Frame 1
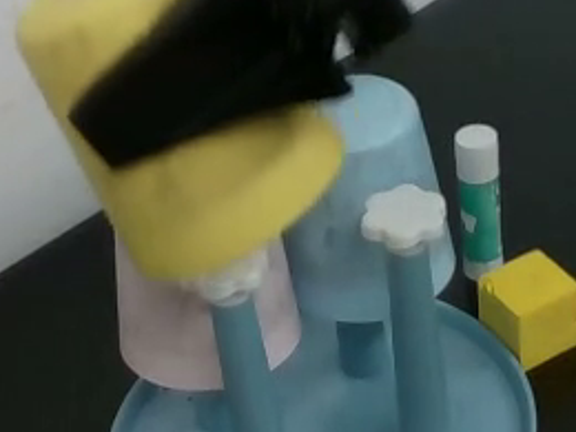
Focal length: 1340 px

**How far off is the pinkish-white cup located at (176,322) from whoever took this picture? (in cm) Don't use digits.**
fifty-three centimetres

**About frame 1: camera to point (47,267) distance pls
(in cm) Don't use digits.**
seventy-eight centimetres

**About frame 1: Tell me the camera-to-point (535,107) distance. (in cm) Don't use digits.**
eighty-seven centimetres

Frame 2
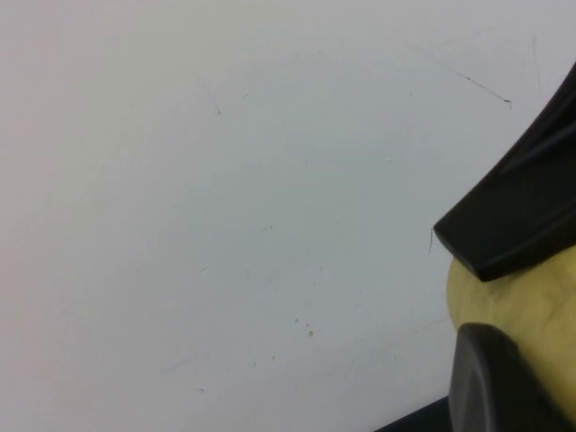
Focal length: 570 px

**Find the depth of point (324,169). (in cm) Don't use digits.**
fifty-one centimetres

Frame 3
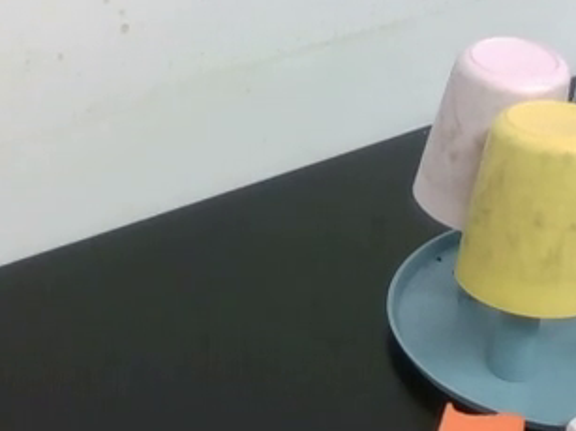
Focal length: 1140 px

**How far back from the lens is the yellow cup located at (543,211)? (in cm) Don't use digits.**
fifty-three centimetres

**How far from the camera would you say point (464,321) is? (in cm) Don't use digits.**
sixty-six centimetres

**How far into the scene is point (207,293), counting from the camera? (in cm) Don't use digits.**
sixty-nine centimetres

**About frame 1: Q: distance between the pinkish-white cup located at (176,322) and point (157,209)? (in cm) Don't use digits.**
twelve centimetres

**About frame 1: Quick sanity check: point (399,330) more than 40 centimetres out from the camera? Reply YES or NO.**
YES

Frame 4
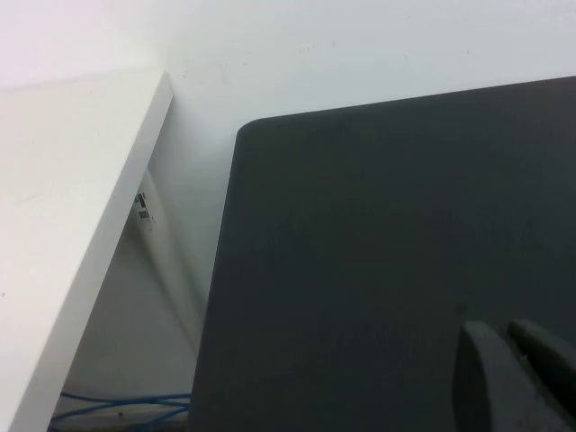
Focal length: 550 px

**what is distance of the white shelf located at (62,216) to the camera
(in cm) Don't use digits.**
forty-six centimetres

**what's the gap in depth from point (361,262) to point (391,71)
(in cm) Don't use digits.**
fifteen centimetres

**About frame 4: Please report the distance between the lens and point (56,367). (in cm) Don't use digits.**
thirty-seven centimetres

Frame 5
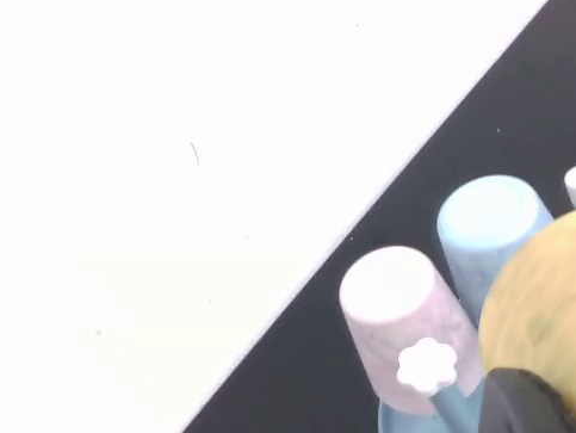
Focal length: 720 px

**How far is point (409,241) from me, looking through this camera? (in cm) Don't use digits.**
sixty-nine centimetres

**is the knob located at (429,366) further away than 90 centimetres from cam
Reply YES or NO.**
NO

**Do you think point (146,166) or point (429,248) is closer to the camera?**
point (146,166)

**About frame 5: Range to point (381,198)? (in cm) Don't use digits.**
seventy-five centimetres

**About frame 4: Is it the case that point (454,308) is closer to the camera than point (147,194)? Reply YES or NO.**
YES

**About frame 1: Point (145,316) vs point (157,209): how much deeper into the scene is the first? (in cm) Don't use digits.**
twelve centimetres

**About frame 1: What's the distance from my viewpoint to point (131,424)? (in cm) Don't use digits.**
sixty-four centimetres

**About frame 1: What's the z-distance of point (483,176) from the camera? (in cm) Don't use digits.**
sixty-eight centimetres

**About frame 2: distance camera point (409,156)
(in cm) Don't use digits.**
fifty-four centimetres

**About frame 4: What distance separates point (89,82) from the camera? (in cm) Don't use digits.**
sixty-five centimetres

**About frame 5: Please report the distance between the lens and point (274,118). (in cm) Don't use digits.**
sixty-two centimetres

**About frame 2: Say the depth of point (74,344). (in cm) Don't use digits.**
forty-seven centimetres

